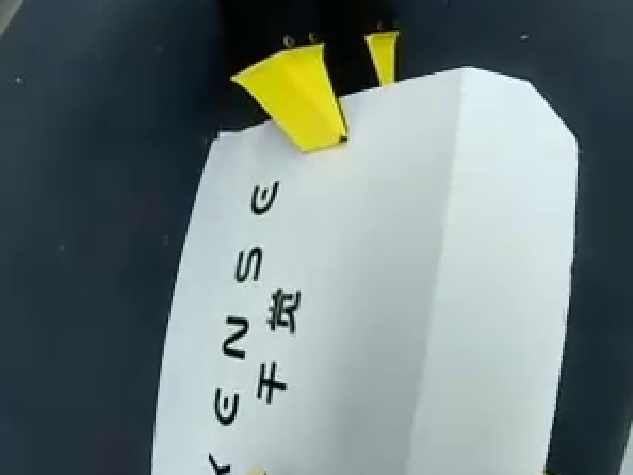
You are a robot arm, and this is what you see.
* **the point at (371, 471) distance to camera:** 9.8 cm.
* **the point at (610, 143) observed depth:** 20.8 cm.
* **measured depth of the point at (410, 218):** 12.3 cm.
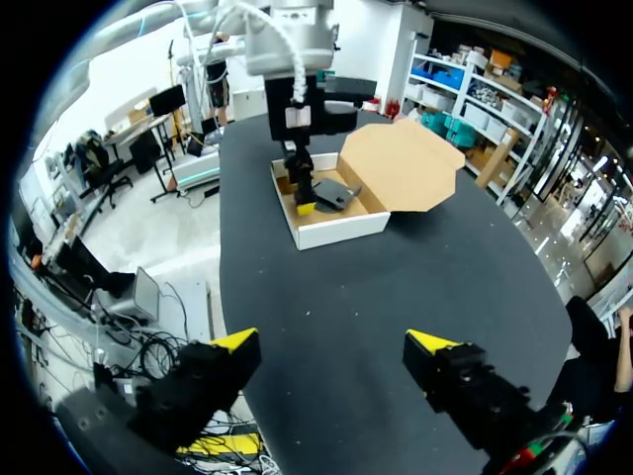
* **the point at (180, 181) distance to camera:** 135.2 cm.
* **the point at (437, 192) observed depth:** 27.6 cm.
* **measured depth of the point at (325, 169):** 41.7 cm.
